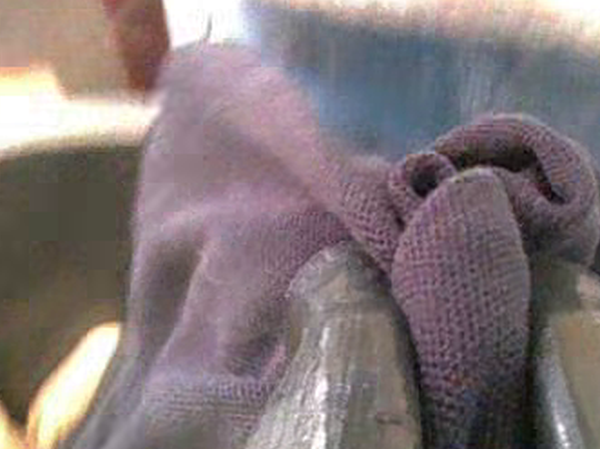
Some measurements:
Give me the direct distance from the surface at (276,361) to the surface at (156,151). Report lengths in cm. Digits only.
8.0
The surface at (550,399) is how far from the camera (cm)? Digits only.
6.2
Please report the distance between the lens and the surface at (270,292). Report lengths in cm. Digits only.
10.7
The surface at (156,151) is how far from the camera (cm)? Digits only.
16.9
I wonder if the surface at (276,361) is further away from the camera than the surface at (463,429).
yep
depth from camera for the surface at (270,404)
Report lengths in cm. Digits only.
6.9
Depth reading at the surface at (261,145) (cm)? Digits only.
12.7
